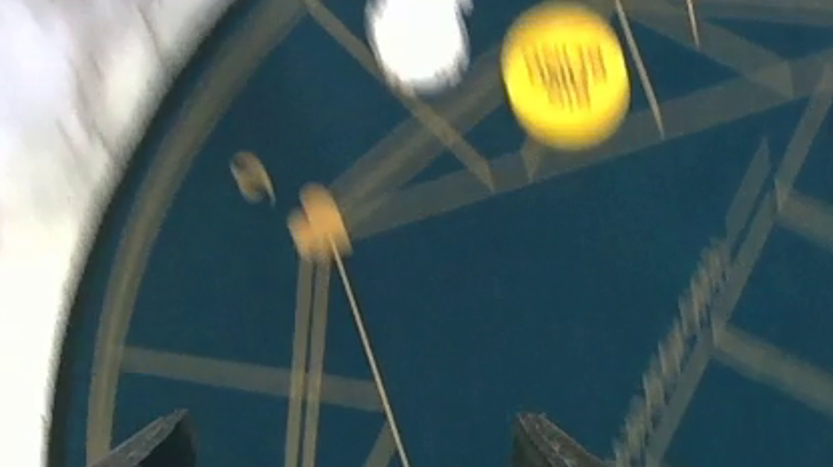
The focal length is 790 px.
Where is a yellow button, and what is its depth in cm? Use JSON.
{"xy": [565, 73], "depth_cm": 32.6}
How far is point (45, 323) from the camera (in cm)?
32.6
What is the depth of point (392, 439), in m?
0.32
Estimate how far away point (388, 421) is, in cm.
32.1
